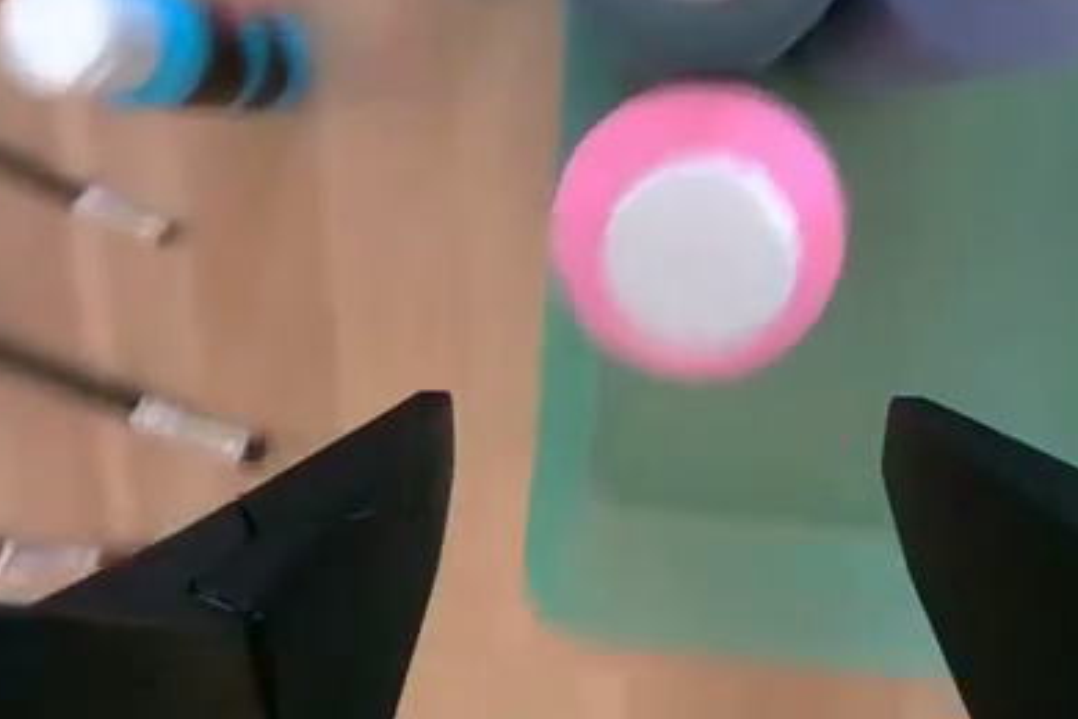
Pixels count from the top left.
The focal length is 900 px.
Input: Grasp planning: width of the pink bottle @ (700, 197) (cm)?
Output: 4.9 centimetres.
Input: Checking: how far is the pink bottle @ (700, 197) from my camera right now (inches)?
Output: 4.8 inches.
